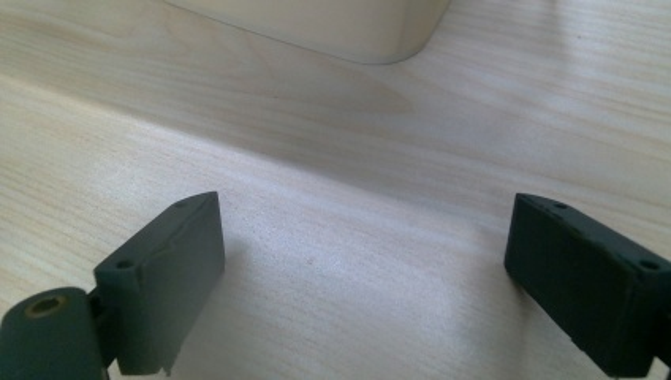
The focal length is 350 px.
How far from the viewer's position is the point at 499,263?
0.108 metres
